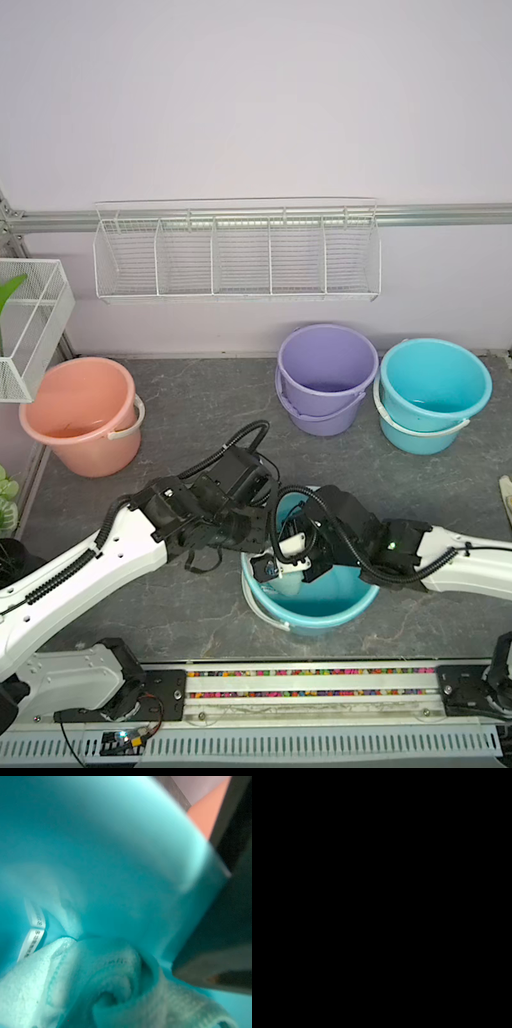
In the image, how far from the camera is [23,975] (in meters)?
0.089

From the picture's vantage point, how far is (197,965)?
65 millimetres

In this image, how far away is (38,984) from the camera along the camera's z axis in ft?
0.290

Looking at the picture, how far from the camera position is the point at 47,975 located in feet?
0.297

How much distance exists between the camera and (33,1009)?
8.6cm
